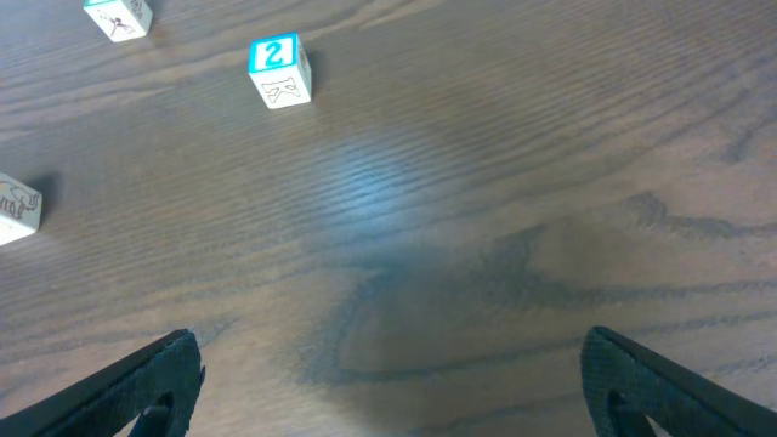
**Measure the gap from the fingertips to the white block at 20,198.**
About 25.8 cm

